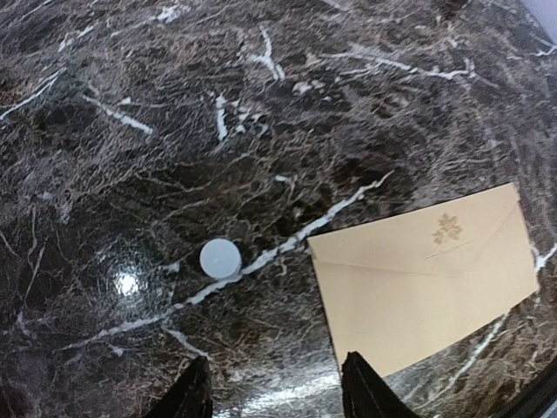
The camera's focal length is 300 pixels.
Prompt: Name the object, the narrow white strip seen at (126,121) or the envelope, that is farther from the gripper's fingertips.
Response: narrow white strip

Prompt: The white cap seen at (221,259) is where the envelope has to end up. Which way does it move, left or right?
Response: left

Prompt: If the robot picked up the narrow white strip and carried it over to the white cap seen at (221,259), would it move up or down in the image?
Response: down

